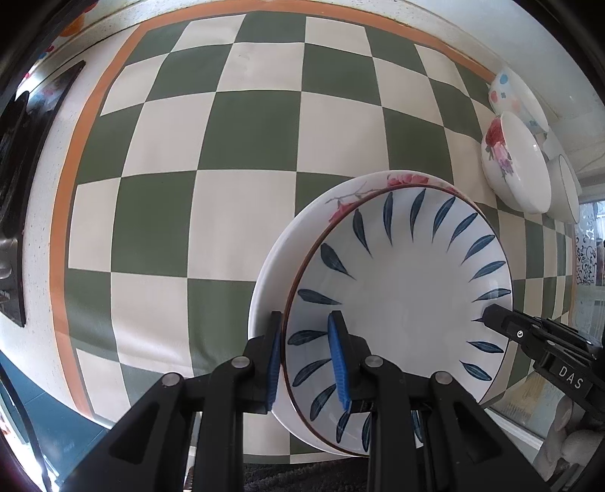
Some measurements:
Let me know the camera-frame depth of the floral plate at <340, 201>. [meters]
0.120 m

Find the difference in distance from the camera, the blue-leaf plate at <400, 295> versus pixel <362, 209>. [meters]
0.021 m

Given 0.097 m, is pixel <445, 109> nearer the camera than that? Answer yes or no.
no

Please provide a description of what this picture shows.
The picture shows a wide-angle view of a black gripper at stacked plates on a green and cream checkered surface with an orange border, with several bowls at the upper right.

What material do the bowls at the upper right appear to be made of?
Glazed ceramic or porcelain

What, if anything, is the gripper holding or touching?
The gripper appears to have its fingers on either side of the rim of the top plate, which has a dark leaf pattern.

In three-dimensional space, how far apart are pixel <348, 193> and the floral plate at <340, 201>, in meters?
0.007 m

